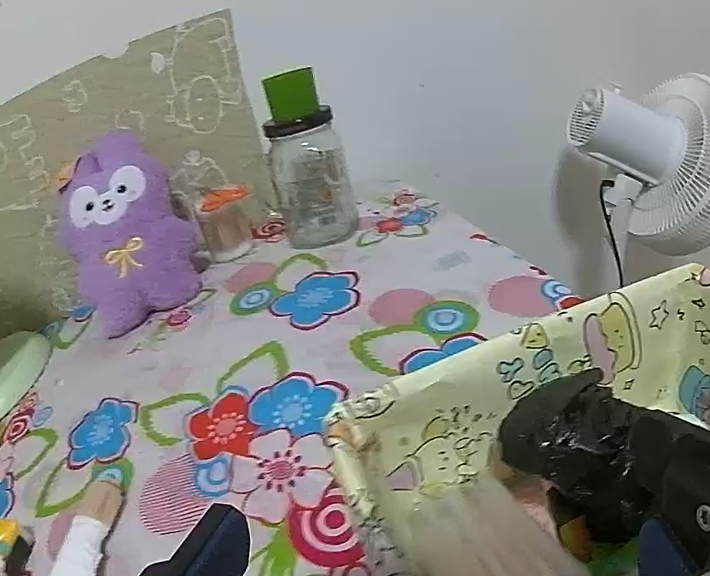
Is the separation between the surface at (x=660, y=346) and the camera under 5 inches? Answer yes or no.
no
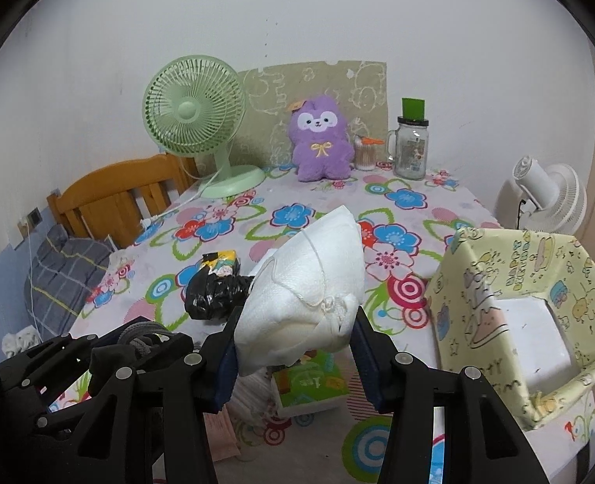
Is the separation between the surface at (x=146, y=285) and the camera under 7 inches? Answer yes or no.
no
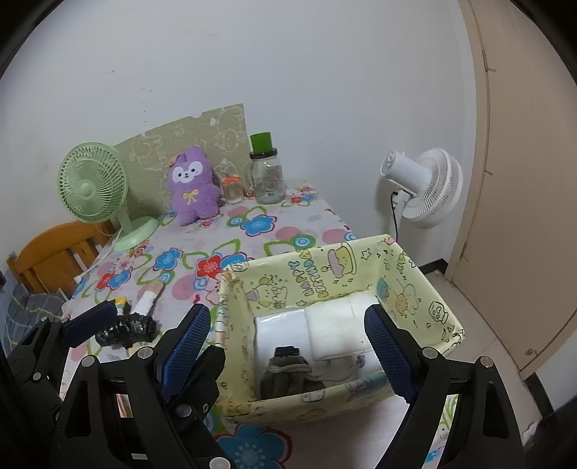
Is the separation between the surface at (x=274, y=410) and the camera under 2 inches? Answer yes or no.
no
